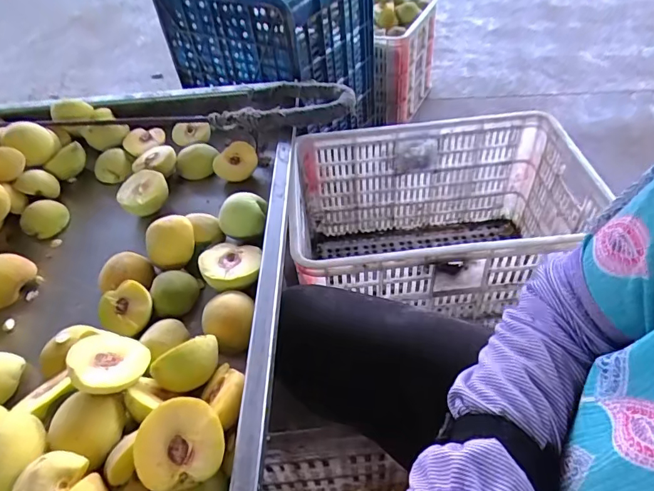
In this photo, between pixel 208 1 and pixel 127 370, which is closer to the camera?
pixel 127 370

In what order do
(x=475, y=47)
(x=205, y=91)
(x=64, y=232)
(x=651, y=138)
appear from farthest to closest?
(x=475, y=47) > (x=651, y=138) > (x=205, y=91) > (x=64, y=232)

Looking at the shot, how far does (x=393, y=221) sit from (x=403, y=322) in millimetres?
577

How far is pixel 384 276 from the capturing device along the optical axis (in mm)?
715

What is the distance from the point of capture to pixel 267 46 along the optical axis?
824mm

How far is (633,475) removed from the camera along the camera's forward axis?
0.720 feet

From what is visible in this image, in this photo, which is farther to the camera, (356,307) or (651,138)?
(651,138)

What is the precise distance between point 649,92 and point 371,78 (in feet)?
2.845

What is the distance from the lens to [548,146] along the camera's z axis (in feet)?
2.764

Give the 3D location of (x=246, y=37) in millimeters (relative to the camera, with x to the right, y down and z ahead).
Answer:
(-147, -378, 835)

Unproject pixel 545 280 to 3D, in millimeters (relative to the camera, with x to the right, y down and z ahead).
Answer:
(157, 25, 329)

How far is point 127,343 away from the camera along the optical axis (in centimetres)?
42.4

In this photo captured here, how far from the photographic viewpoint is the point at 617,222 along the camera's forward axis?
28.5cm

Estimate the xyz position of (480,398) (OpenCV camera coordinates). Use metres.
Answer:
(0.098, 0.098, 0.294)

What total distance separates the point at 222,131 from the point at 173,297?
28.3cm

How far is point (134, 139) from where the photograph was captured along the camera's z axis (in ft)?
2.268

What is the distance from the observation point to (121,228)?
0.615 metres

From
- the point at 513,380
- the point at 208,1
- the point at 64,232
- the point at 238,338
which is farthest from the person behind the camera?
the point at 208,1

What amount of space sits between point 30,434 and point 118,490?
0.079m

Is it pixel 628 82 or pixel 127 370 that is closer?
pixel 127 370

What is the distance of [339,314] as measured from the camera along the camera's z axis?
1.605 ft

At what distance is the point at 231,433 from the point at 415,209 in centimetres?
71.4
